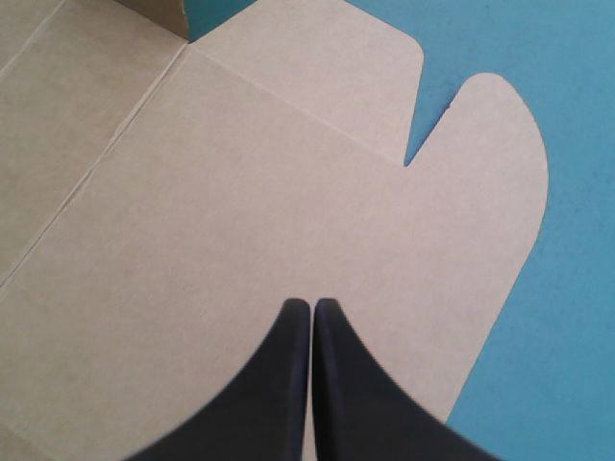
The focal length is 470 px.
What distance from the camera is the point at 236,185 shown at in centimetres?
33.0

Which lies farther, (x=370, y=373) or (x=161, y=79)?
(x=161, y=79)

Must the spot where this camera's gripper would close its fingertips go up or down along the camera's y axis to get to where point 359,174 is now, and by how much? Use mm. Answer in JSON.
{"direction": "up", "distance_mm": 56}

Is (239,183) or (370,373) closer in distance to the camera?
(370,373)

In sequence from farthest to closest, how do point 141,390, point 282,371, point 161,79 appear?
point 161,79, point 141,390, point 282,371

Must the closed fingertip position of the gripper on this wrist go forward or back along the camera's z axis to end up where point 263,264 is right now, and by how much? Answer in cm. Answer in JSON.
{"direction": "forward", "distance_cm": 19.5}

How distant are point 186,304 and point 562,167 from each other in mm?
279

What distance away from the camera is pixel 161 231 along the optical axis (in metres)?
0.319

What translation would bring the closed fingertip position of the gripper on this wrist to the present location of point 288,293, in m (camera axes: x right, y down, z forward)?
(-0.013, 0.024, 0.191)

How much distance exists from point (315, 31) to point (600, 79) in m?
0.219

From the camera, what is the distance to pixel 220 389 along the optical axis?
0.296 m

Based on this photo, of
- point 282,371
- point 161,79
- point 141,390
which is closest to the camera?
point 282,371

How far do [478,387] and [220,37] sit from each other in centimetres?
30.2

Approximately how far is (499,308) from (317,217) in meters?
0.135

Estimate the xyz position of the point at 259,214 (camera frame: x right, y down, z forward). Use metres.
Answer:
(-0.032, 0.005, 0.326)

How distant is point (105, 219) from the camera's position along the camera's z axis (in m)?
0.319

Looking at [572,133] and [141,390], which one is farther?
[572,133]

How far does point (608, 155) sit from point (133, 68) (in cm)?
35.1

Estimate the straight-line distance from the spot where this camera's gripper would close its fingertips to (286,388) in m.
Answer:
0.044

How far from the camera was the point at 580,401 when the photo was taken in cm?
30.5

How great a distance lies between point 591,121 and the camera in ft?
1.163

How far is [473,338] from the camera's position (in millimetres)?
311

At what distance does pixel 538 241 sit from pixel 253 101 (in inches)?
8.80

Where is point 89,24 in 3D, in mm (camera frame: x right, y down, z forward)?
(-159, -135, 352)

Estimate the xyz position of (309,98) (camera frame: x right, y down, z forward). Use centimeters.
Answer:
(0.3, -8.1, 34.9)

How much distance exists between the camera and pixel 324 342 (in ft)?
0.313

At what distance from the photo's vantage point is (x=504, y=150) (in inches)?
13.60
